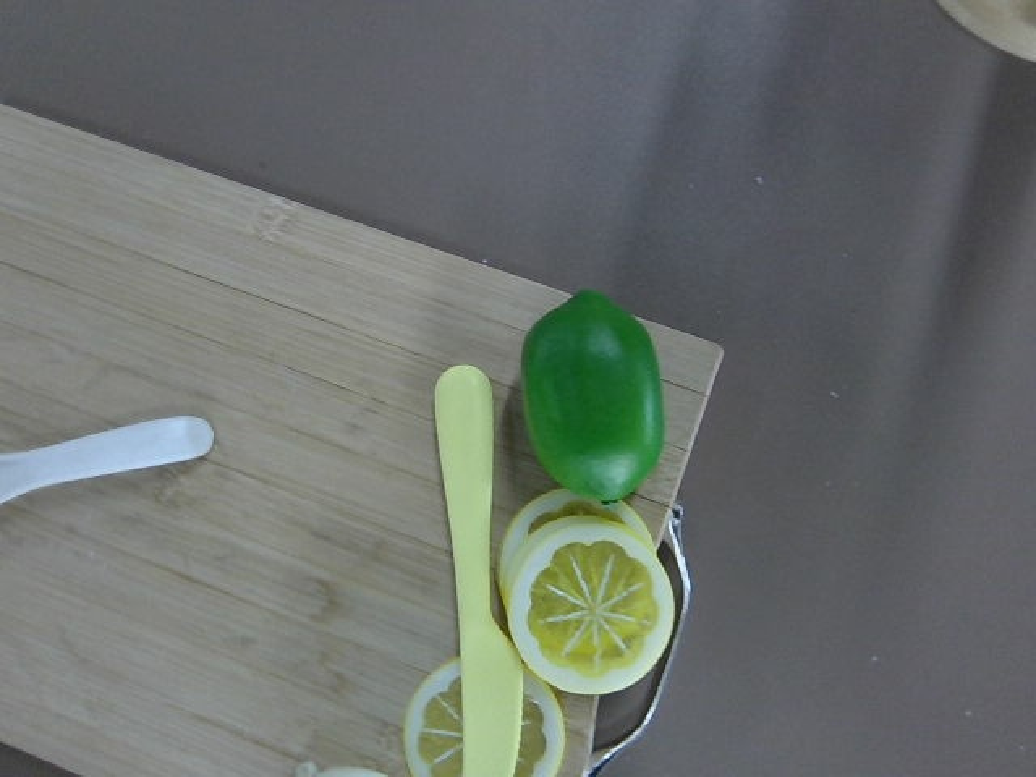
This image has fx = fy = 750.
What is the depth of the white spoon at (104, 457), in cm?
28.6
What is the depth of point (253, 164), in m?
0.326
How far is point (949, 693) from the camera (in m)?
0.285
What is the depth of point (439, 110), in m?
0.323
